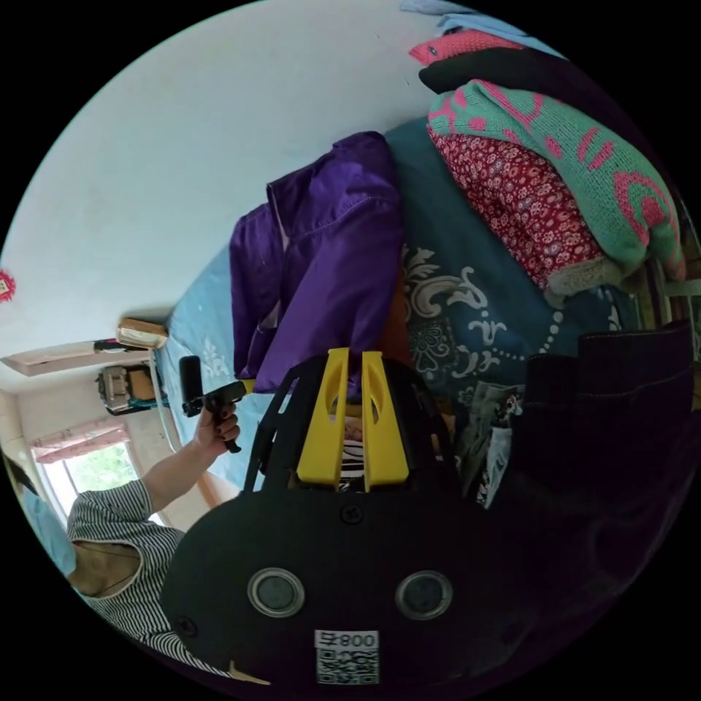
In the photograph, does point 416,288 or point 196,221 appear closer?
point 416,288

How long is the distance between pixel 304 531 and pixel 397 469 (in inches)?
1.40

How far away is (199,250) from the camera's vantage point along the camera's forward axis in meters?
0.602

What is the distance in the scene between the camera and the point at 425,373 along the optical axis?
0.343m

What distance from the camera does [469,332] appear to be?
30.4 cm

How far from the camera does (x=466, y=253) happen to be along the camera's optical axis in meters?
0.290

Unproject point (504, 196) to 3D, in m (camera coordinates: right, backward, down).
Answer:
(0.225, -0.196, -0.233)

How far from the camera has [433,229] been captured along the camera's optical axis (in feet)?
1.004

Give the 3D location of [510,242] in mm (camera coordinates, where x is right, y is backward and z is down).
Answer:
(247, -235, -176)

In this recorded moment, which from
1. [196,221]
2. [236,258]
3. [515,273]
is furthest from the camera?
[196,221]

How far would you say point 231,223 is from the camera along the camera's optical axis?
1.784 feet

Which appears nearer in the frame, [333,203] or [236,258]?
[333,203]

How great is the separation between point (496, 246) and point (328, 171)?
0.319 metres

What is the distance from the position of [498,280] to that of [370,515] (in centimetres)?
36.5

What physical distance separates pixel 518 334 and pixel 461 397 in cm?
14.3

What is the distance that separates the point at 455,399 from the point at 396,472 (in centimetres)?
31.1

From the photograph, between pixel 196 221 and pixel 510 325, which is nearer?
pixel 510 325

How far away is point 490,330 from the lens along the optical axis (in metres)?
0.286

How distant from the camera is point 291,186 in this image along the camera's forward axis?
0.290 metres

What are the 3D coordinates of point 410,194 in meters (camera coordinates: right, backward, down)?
(0.108, -0.308, -0.300)

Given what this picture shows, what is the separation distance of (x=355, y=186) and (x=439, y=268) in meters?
0.191

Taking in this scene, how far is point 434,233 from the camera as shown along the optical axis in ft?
1.005

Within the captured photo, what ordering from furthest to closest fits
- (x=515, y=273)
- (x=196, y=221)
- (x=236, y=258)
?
1. (x=196, y=221)
2. (x=236, y=258)
3. (x=515, y=273)
